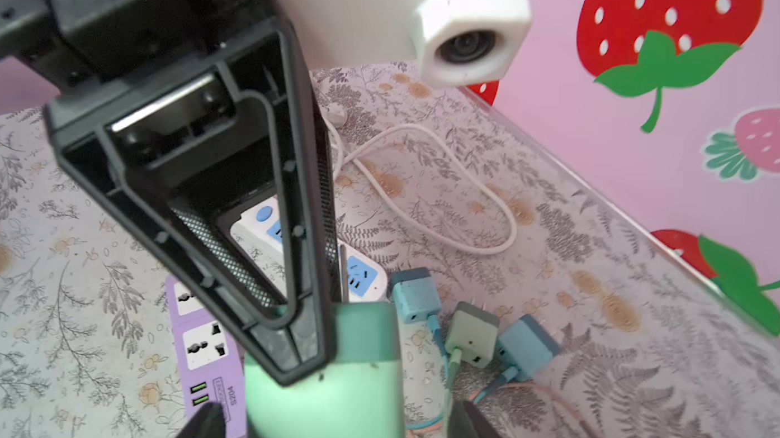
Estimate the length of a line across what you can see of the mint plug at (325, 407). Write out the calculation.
Actual span: about 3.7 cm
Edge pixels: (247, 411), (403, 405)
Apparent span = sqrt((403 - 247)^2 + (411 - 405)^2) = 156 px
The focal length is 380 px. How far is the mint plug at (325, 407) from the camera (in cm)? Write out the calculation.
Depth = focal length * actual span / apparent span = 380 * 3.7 / 156 = 9.0 cm
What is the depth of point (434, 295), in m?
0.379
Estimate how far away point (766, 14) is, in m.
0.352
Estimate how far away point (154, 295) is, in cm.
39.0
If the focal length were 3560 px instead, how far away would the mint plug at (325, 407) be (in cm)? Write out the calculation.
Depth = focal length * actual span / apparent span = 3560 * 3.7 / 156 = 84.4 cm
